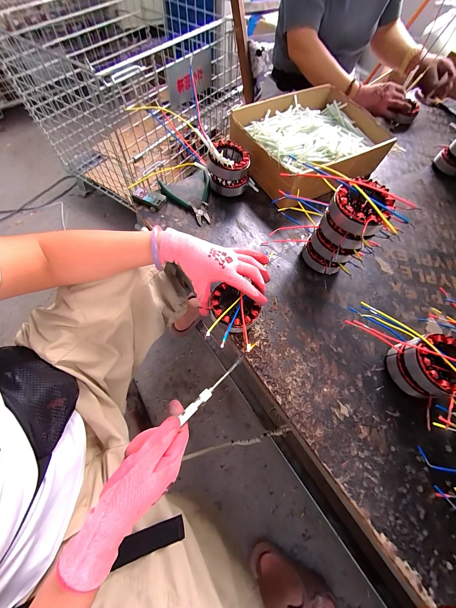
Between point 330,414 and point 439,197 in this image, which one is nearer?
point 330,414

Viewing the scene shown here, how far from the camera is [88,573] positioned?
0.657 feet

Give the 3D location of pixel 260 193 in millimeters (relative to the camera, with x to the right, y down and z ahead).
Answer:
(78, -262, 537)

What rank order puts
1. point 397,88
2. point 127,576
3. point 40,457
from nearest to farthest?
point 40,457
point 127,576
point 397,88

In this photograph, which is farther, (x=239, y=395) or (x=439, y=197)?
(x=239, y=395)

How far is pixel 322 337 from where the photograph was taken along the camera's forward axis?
0.399m

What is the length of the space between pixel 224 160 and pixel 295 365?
1.324 ft

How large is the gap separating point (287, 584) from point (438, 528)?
1.603ft

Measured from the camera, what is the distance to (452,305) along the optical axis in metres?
0.443

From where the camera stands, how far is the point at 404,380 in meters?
0.349

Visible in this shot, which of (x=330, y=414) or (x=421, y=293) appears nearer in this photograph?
(x=330, y=414)

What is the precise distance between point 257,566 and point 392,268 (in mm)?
851

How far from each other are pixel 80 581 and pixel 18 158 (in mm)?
2070

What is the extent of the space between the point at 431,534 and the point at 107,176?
1.425m

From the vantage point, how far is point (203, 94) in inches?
41.40

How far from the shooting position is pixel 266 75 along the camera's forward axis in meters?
0.845

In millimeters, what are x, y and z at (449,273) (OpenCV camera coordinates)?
(470, -66, 480)

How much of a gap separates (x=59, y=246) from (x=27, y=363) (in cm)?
18.2

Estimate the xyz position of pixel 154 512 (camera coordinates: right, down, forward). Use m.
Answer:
(-0.128, 0.360, 0.391)

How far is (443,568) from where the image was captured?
0.279 metres

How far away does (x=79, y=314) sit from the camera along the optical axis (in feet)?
1.163

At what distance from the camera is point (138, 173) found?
0.929 meters

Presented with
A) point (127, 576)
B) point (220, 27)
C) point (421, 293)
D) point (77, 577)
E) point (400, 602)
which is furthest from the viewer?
point (220, 27)
